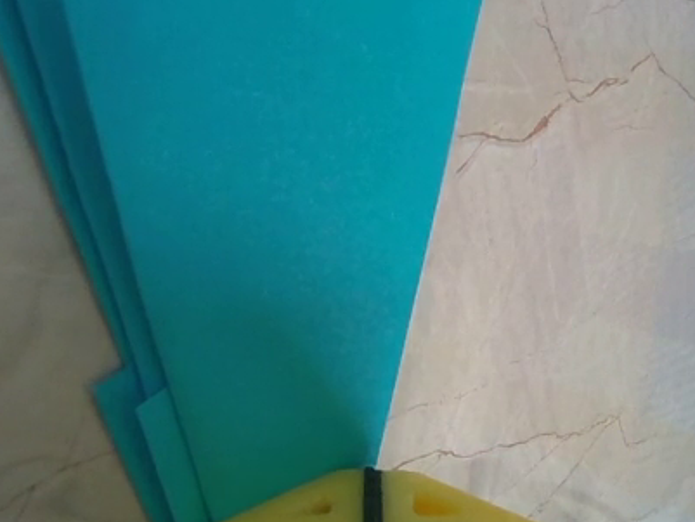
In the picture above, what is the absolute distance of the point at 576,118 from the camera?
0.121m

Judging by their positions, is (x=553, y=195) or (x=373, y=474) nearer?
(x=373, y=474)

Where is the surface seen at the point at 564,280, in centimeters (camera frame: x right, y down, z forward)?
(4.2, 0.4, 13.0)

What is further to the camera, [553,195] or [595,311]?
[595,311]

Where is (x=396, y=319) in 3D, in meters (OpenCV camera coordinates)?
(0.007, 0.008, 0.091)

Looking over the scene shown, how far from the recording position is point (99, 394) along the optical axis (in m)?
0.065

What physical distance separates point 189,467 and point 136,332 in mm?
18

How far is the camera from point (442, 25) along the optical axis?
8.5 cm

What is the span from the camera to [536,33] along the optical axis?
4.19 inches

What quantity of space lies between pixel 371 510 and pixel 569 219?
73 mm

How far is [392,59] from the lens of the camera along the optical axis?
8.0cm

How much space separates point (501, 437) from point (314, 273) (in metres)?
0.064

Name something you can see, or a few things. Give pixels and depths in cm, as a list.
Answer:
- paper [276,146]: 7.1 cm

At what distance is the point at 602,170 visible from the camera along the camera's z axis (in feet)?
0.437

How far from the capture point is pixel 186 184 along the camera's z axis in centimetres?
6.5

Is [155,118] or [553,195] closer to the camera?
[155,118]

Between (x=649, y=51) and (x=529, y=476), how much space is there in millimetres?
91

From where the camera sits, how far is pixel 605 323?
150mm
